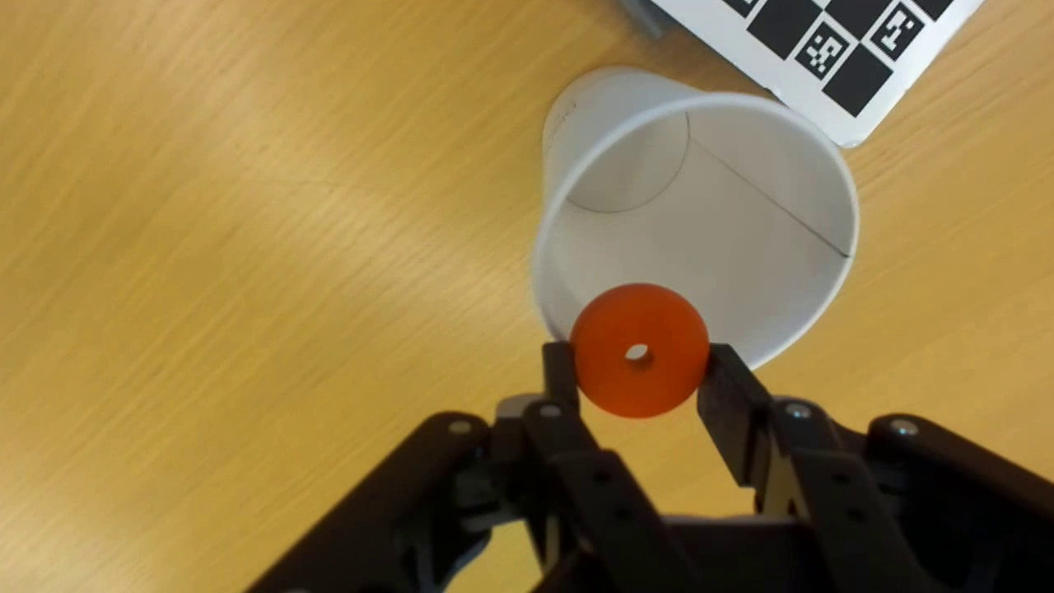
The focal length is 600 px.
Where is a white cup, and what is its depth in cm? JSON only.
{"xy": [766, 165], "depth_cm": 19.9}
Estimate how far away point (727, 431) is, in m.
0.148
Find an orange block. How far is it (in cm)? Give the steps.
Pixel: (643, 390)
Endpoints: (630, 284), (652, 417)
Span in the image = √((652 - 630)² + (417 - 284)²) = 135 px
Actual span ≈ 3.6 cm
Distance from the camera = focal length × actual span / span in the image = 600 × 3.6 / 135 = 16.0 cm
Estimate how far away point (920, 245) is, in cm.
29.7
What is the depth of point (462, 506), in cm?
11.5
